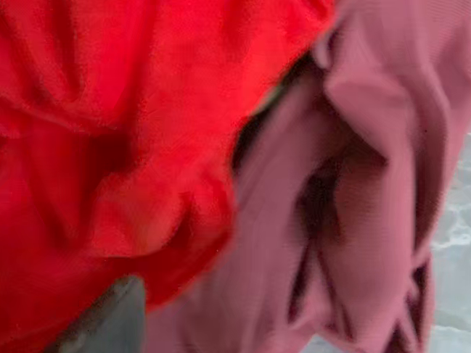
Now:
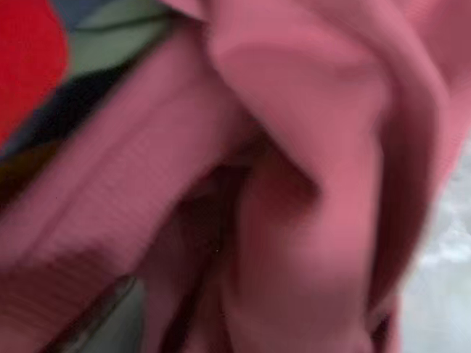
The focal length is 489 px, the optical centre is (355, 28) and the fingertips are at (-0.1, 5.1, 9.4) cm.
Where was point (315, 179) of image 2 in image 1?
[381, 167]
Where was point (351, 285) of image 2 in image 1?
[404, 238]
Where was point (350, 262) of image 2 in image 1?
[402, 224]
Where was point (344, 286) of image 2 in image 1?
[400, 238]
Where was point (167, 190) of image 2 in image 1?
[291, 188]
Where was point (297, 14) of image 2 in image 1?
[373, 65]
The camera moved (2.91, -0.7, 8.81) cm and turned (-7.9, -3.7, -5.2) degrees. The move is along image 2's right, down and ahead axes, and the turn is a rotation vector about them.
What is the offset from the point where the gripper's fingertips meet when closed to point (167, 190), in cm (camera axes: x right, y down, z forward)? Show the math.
Same point in image 1: (291, 188)
Lens distortion: small
With the camera's turn undone = (291, 188) rotated by (7.9, 3.7, 5.2) degrees = (314, 111)
Parallax in x = 314 - 167 = 147 px
Pixels from centre = 314 - 355 = -41 px
Depth = (focal length · move right - pixels from centre · move ahead) / parallax = (489 · 2.91 - (-41) · 8.81) / 147 = (1422.99 - (-361.21)) / 147 = 1784.2 / 147 = 12.1 cm
Right of the camera ≈ -4.7 cm
Down from the camera ≈ 3.7 cm
From the fingertips = (right, down, depth) - fingertips = (-4.7, 3.7, 12.1) - (-0.1, 5.1, 9.4) = (-4.6, -1.4, 2.7) cm
Would closing now pinch that exact spot? no
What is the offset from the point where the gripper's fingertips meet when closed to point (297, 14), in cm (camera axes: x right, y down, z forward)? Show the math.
Same point in image 1: (373, 65)
Lens distortion: small
With the camera's turn undone = (373, 65) rotated by (7.9, 3.7, 5.2) degrees = (404, 0)
Parallax in x = 404 - 297 = 107 px
Pixels from centre = 404 - 355 = 49 px
Depth = (focal length · move right - pixels from centre · move ahead) / parallax = (489 · 2.91 - 49 · 8.81) / 107 = (1422.99 - 431.69) / 107 = 991.3 / 107 = 9.3 cm
Right of the camera = (x - centre x) · depth / focal length = (297 - 355) · 9.3 / 489 = -1.1 cm
Down from the camera = (y - centre y) · depth / focal length = (14 - 28) · 9.3 / 489 = -0.3 cm
From the fingertips = (right, down, depth) - fingertips = (-1.1, -0.3, 9.3) - (-0.1, 5.1, 9.4) = (-1.0, -5.4, -0.1) cm
Would closing now pinch that exact spot? no
